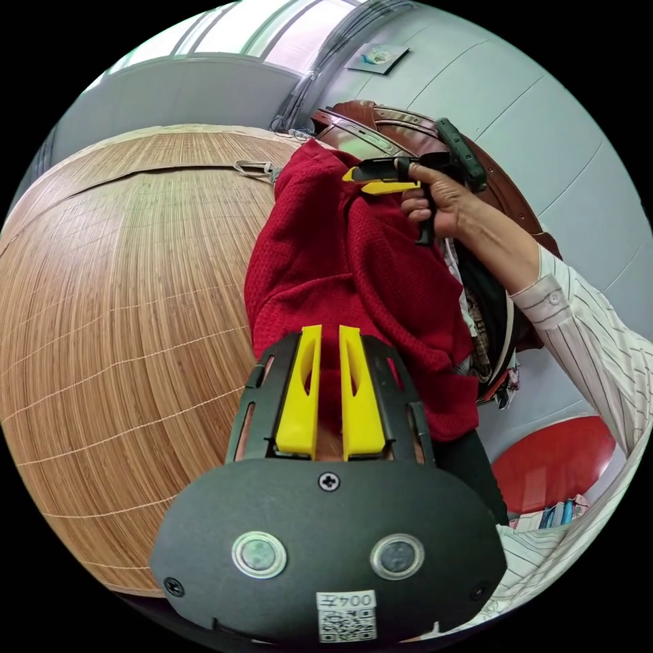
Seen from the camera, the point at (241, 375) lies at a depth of 0.206 meters.
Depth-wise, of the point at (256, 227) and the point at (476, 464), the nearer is the point at (476, 464).
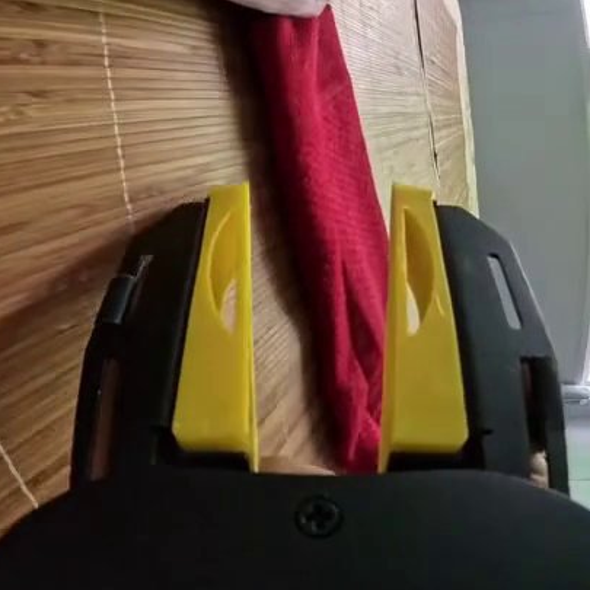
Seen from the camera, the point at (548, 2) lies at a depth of 1.656 meters.
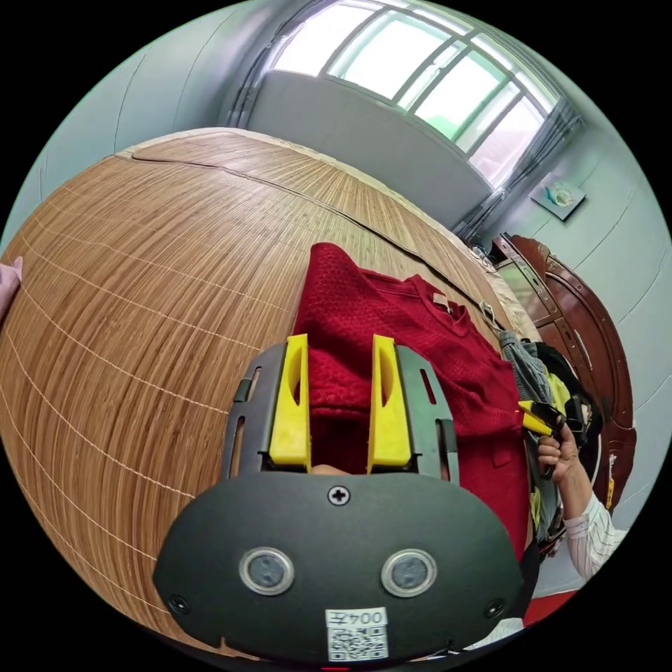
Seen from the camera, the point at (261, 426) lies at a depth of 0.069 meters.
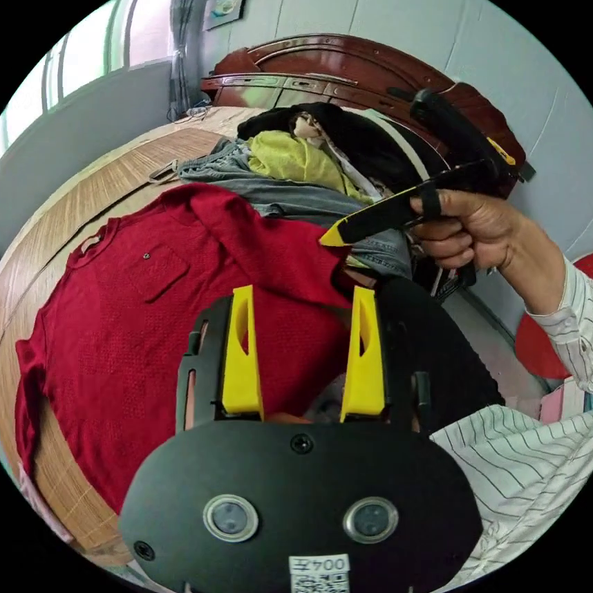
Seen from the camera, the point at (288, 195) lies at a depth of 0.413 meters.
